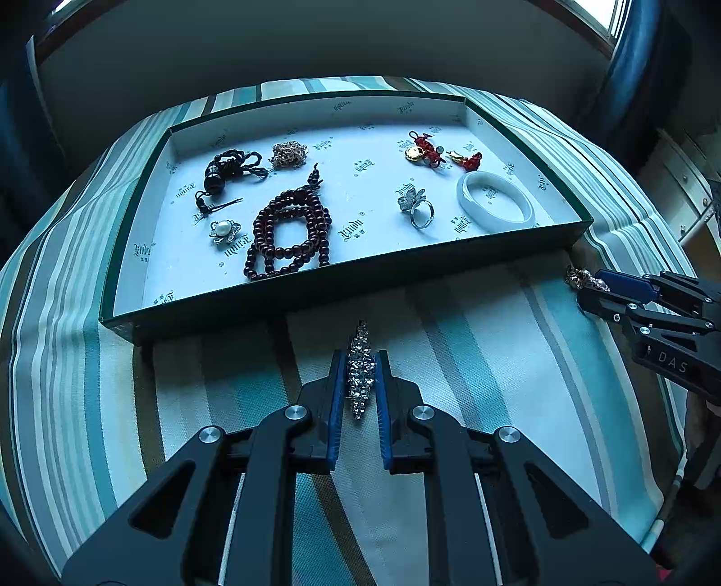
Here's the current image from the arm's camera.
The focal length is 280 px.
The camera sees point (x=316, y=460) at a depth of 6 cm.
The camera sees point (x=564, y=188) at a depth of 18 cm.
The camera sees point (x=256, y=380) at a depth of 12 cm.
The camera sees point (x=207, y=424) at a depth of 11 cm.
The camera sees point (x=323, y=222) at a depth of 15 cm.
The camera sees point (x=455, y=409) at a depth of 12 cm.
